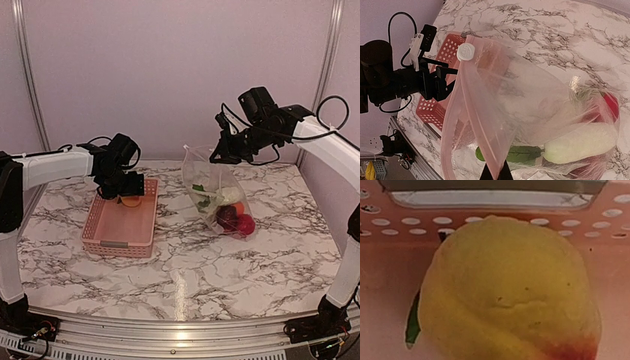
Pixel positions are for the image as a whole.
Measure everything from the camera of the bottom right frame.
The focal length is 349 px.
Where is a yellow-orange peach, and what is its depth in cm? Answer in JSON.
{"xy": [506, 307], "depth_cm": 11.6}
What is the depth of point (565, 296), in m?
0.121
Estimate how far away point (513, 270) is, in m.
0.118
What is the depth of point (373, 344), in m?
0.174
